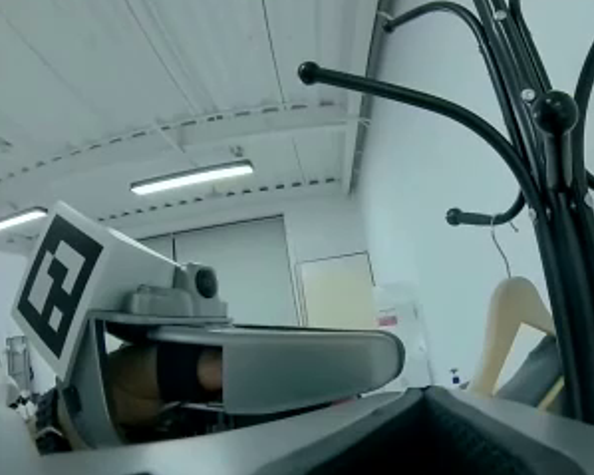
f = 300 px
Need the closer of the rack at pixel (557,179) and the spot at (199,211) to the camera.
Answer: rack at pixel (557,179)
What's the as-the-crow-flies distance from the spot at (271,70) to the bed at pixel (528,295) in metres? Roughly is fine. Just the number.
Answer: not visible
